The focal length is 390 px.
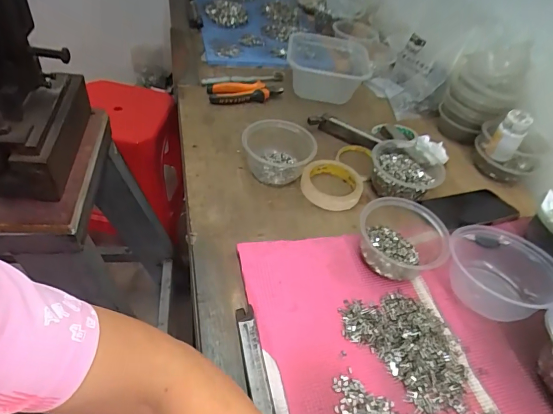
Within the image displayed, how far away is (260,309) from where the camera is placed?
0.45 meters

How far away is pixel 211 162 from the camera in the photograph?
0.61 meters

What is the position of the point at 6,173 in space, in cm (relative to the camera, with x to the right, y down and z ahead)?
(-36.8, -4.6, 52.5)

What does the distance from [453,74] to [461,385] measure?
56.8 centimetres

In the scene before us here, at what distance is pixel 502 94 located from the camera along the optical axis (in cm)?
70.5

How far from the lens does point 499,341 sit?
1.525ft

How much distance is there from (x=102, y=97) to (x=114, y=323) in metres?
0.99

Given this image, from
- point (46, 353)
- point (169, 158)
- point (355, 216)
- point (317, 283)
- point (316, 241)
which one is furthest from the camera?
point (169, 158)

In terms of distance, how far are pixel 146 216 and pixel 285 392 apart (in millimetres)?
645

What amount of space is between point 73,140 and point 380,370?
22.73 inches

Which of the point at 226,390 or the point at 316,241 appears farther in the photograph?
the point at 316,241

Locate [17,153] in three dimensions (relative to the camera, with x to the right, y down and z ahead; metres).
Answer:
(-0.346, -0.071, 0.514)

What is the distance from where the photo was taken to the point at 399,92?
0.85 metres

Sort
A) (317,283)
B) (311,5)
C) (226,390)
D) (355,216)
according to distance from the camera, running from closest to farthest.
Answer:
1. (226,390)
2. (317,283)
3. (355,216)
4. (311,5)

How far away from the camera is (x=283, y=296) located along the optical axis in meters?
0.47

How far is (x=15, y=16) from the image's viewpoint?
49.8 centimetres

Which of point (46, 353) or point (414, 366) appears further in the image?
point (414, 366)

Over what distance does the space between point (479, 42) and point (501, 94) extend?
0.417 ft

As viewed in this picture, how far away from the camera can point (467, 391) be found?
41.4 centimetres

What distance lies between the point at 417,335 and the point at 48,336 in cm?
37.4

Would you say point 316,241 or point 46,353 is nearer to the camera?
point 46,353

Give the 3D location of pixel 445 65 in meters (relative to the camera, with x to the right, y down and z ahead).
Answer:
(0.351, -0.293, 0.800)

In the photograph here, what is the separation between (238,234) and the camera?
53.4 cm
